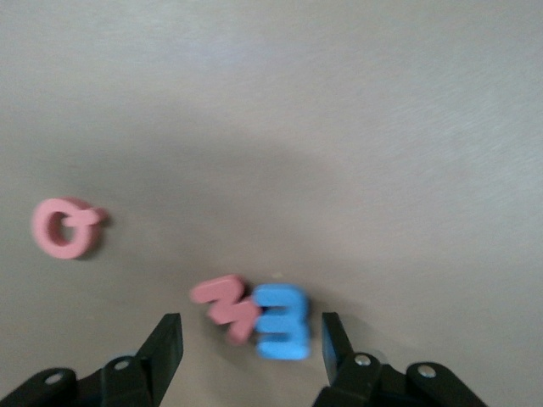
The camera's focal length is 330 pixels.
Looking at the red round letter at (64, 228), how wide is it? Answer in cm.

3.5

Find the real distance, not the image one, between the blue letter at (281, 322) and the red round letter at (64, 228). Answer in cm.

12.8

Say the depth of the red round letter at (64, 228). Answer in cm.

17.9

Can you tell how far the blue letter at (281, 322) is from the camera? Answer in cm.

15.7

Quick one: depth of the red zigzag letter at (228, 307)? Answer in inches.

6.3

